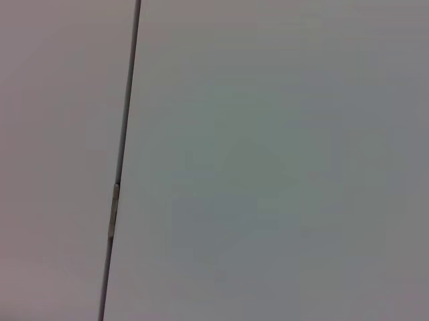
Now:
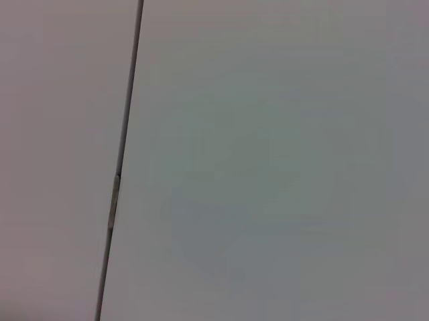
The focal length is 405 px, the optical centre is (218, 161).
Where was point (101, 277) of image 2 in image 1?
[102, 287]
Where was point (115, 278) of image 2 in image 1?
[117, 288]
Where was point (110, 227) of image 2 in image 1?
[111, 236]
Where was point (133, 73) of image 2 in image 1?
[131, 78]
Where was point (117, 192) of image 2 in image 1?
[117, 199]
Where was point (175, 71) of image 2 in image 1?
[174, 75]
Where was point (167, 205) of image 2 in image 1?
[169, 212]
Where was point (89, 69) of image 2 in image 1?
[86, 75]
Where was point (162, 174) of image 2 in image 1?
[163, 180]
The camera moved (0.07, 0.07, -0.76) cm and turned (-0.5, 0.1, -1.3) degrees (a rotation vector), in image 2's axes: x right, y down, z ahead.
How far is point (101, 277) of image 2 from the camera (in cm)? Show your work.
In image 1: (102, 287)
Lens distortion: small
Corrected for the turn = (102, 287) rotated by (0.5, -0.1, 1.3) degrees = (99, 281)
Parallax in y = 281 - 277 = 4 px, too small to triangulate
Depth ≈ 34.7 cm
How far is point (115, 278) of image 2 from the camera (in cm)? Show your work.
In image 1: (117, 288)
Lens distortion: small
Corrected for the turn = (117, 288) rotated by (0.5, -0.1, 1.3) degrees = (114, 282)
Parallax in y = 282 - 278 = 4 px, too small to triangulate
Depth ≈ 34.3 cm
